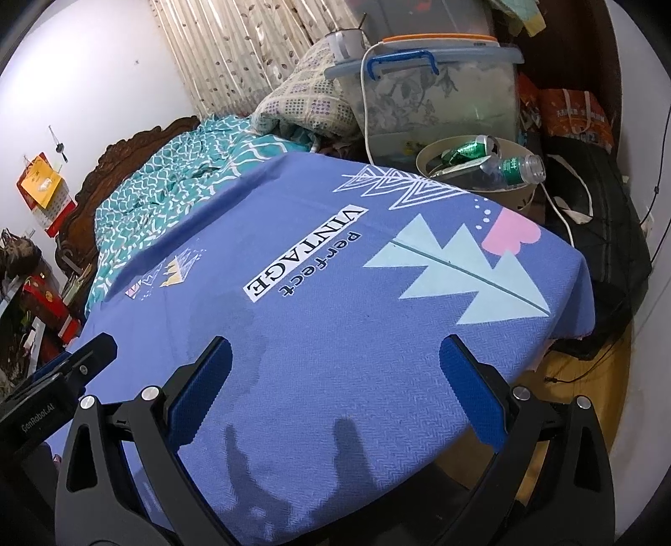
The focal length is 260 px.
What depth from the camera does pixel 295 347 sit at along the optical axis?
0.206 meters

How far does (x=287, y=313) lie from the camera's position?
235mm

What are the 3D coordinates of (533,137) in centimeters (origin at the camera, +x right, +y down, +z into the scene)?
(77.9, -52.1, 68.9)

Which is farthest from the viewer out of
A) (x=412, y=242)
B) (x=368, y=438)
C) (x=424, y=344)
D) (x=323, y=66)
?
(x=323, y=66)

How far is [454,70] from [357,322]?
1.623 ft

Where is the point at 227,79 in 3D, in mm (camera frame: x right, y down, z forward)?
(-813, -1441, 1439)

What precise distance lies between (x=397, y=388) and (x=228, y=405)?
0.453 feet

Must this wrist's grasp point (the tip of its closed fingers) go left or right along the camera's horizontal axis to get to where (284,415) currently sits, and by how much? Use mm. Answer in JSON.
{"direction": "left", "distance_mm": 38}

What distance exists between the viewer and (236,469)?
0.141m

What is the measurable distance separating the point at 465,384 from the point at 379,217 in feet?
0.755

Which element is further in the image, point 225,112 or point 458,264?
point 225,112

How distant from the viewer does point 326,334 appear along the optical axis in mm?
205

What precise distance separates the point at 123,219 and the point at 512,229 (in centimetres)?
184.9

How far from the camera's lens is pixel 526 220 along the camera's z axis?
0.202 meters

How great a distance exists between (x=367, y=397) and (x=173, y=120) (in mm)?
2645

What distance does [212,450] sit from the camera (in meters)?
0.155

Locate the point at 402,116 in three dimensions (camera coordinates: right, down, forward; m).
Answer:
(0.155, -0.354, 0.505)

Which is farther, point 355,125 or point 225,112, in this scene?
point 225,112

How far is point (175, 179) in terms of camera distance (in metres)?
1.230

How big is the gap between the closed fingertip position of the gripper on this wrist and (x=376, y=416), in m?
0.065

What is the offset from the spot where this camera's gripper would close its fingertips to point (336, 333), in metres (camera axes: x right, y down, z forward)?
(0.000, 0.014, 0.074)

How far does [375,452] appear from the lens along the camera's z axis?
13.0 cm

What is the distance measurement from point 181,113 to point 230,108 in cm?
60.0

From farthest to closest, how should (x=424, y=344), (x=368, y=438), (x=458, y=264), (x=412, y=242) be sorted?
(x=412, y=242), (x=458, y=264), (x=424, y=344), (x=368, y=438)

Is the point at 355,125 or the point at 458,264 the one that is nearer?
the point at 458,264

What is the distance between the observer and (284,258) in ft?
0.979

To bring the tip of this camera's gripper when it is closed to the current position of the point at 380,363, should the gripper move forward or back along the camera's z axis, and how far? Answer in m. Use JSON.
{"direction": "forward", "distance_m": 0.043}
